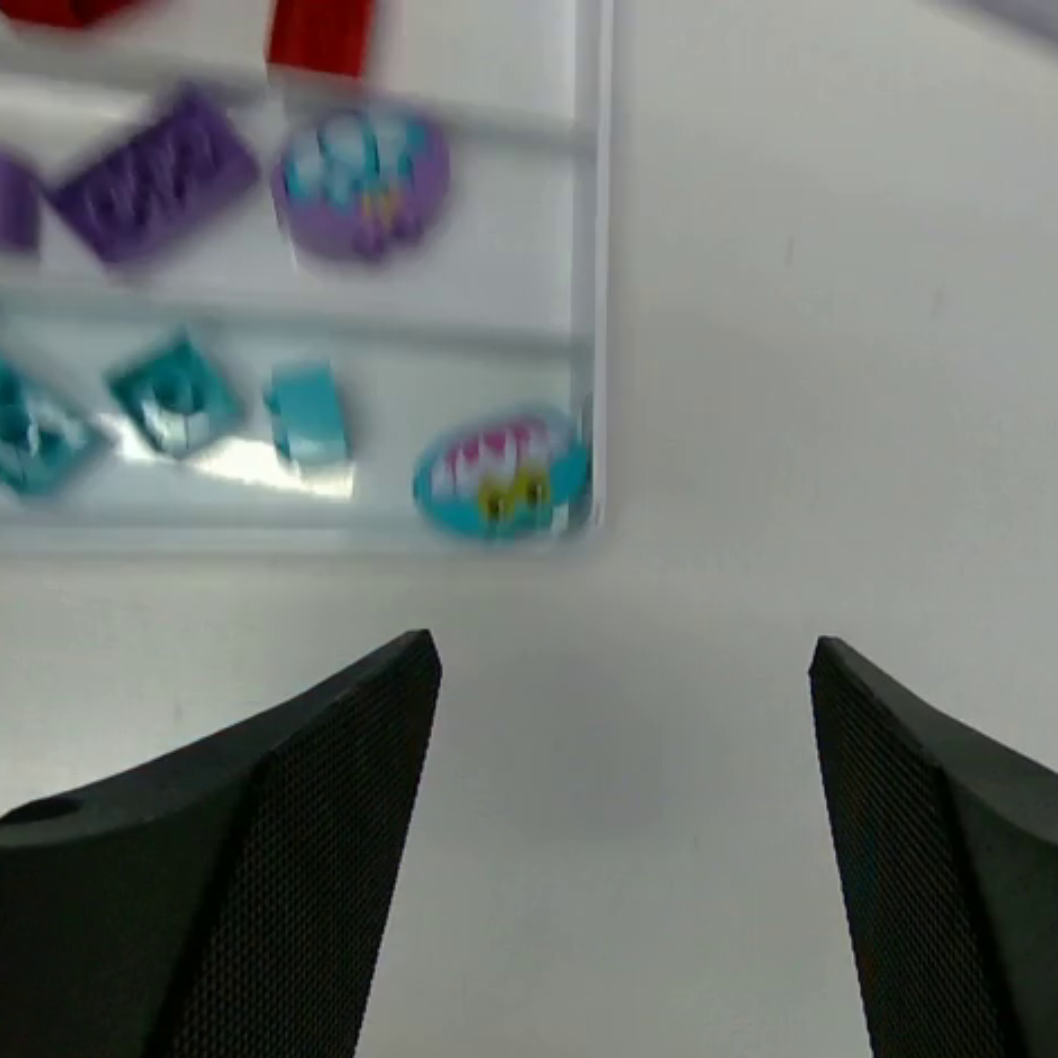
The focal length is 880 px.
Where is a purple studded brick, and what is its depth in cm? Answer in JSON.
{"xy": [180, 169], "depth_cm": 29.3}
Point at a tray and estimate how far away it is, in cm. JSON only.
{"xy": [481, 324], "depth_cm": 34.2}
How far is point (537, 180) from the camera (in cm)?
34.8
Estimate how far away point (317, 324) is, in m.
0.324
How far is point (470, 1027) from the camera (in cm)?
35.0
